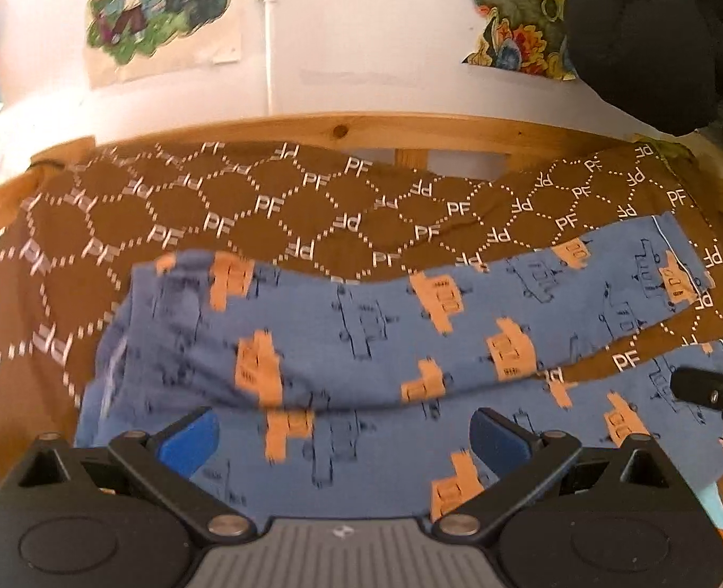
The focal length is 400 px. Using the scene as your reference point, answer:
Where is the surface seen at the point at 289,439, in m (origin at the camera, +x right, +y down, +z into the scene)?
(-0.052, 0.105, 0.270)

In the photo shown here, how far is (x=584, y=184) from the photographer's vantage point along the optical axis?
0.51 m

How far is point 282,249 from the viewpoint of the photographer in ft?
1.39

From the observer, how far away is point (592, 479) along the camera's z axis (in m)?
0.08

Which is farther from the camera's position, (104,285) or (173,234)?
(173,234)

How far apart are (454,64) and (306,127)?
0.27 m

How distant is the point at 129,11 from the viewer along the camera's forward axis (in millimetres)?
404

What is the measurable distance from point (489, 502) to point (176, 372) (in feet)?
0.81

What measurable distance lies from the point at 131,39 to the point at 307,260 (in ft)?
1.49

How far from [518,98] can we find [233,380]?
635 millimetres

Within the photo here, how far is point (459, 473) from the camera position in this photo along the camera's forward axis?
25.6cm

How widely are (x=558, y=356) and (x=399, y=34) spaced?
50.8 centimetres

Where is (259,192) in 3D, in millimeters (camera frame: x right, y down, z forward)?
(-121, -123, 454)

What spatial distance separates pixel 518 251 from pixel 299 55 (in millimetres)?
416

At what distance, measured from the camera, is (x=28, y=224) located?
22.8 centimetres

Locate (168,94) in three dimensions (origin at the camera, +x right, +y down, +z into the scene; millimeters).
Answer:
(-287, -306, 493)

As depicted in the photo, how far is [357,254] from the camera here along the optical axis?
44.9 centimetres

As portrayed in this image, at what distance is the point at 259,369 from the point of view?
11.35 inches

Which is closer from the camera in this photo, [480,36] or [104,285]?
[104,285]

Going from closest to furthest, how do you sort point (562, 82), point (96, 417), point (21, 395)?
point (21, 395)
point (96, 417)
point (562, 82)

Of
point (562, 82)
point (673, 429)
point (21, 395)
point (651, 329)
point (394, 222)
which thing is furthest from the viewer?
point (562, 82)

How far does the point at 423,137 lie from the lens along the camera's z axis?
1.789 ft

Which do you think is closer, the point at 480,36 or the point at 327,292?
the point at 327,292
